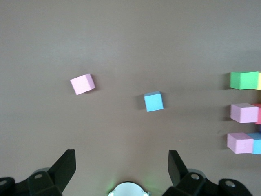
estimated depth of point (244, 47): 23.1 inches.
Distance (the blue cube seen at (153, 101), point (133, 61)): 7.0 inches.
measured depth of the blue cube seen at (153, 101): 23.0 inches.
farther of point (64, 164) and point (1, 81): Point (1, 81).
